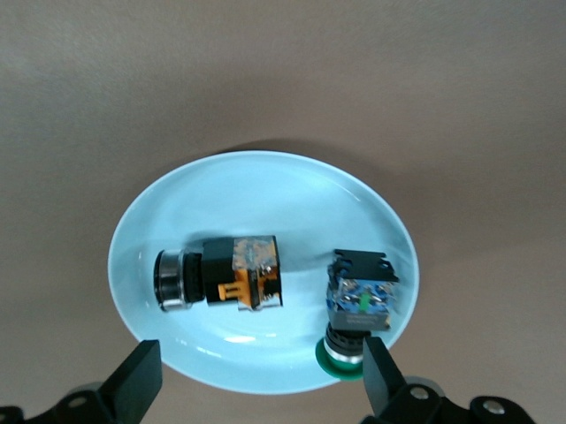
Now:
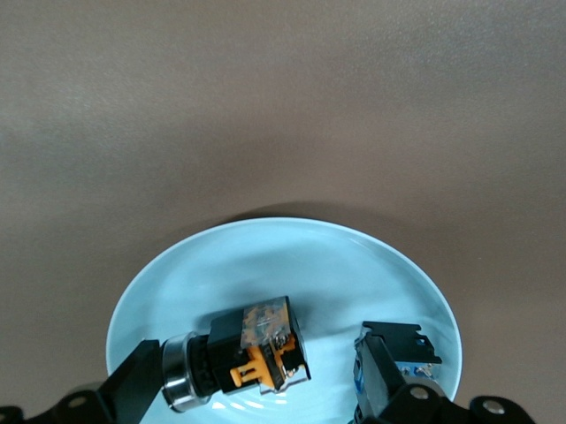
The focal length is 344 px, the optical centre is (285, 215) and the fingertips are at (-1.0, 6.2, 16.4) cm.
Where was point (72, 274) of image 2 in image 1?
[72, 205]
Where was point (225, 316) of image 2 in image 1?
[216, 240]
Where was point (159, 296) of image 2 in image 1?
[154, 220]
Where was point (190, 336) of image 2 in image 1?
[185, 252]
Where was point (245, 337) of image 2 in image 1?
[236, 261]
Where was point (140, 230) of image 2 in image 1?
[132, 164]
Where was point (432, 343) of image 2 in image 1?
[393, 267]
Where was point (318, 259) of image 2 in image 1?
[299, 193]
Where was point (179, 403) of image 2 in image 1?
[168, 304]
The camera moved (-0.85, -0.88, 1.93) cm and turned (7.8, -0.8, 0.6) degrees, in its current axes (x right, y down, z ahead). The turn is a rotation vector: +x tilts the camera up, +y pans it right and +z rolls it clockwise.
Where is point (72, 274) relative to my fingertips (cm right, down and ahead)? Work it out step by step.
In image 1: (72, 205)
Lens distortion: small
Corrected for the turn = (72, 205) rotated by (-7.8, 0.8, -0.6) degrees = (78, 254)
Parallax in y = 254 - 274 = -20 px
Pixels from centre = 254 - 215 = 39 px
Depth = (focal length * move down - pixels from centre * move ahead) / parallax = (344 * (-0.88) - 39 * 1.93) / (-20) = (-302.72 - 75.27) / (-20) = -377.99 / (-20) = 18.9 cm
Right of the camera ≈ -11.9 cm
Down from the camera ≈ 3.3 cm
From the fingertips = (right, down, depth) - fingertips = (-11.9, 3.3, 18.9) - (-1.0, 6.2, 16.4) = (-10.9, -2.9, 2.5) cm
Between the fingers? no
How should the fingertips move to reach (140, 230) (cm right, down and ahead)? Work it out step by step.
In image 1: (132, 164)
Lens distortion: small, but there's too little parallax to triangulate reliably
Depth ≈ 17.0 cm
Right of the camera = (x - centre x) * depth / focal length = (140 - 285) * 17.0 / 344 = -7.2 cm
Down from the camera = (y - centre y) * depth / focal length = (230 - 215) * 17.0 / 344 = 0.7 cm
From the fingertips = (right, down, depth) - fingertips = (-7.2, 0.7, 17.0) - (-1.0, 6.2, 16.4) = (-6.2, -5.5, 0.6) cm
Between the fingers? no
